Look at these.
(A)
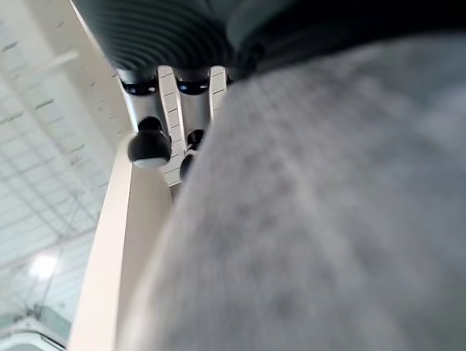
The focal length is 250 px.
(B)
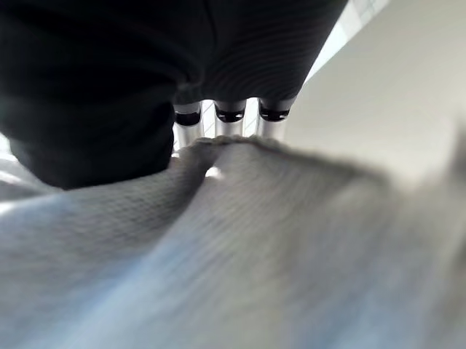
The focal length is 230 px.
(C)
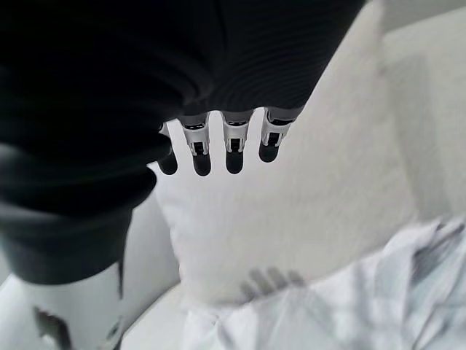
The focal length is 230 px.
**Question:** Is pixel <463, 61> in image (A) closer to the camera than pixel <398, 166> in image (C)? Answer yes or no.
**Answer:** yes

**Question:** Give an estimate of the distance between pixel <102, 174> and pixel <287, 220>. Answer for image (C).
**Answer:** about 27.1 cm

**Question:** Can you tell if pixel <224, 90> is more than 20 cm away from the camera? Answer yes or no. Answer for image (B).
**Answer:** no

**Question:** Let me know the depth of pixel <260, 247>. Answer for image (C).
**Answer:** about 29.9 cm

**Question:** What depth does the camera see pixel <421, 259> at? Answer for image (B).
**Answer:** about 7.9 cm

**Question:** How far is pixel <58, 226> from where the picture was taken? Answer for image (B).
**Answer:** about 6.0 cm

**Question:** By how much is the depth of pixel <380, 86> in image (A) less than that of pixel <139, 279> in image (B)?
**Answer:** 2.3 cm

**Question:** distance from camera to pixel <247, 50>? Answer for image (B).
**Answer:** about 7.1 cm

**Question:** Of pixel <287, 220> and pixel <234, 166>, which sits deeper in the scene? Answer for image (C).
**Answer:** pixel <287, 220>

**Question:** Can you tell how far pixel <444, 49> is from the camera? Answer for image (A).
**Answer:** about 4.5 cm

